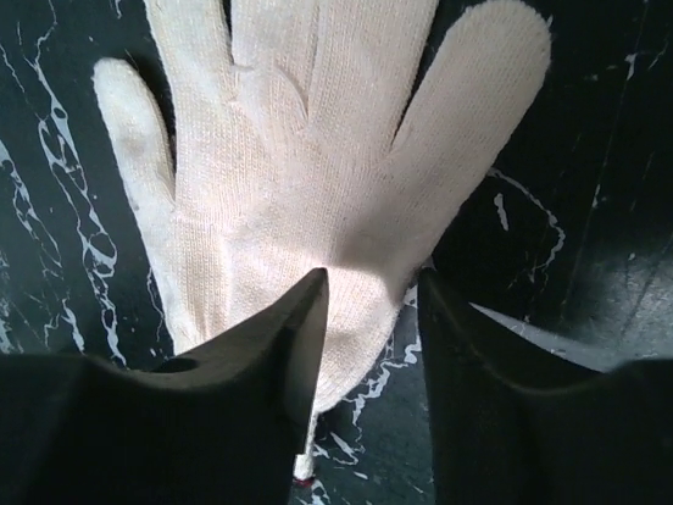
the glove at column 309, row 168 L/R of the fingertips = left
the glove at column 309, row 168 along-axis offset from fingertips (inches) = 1
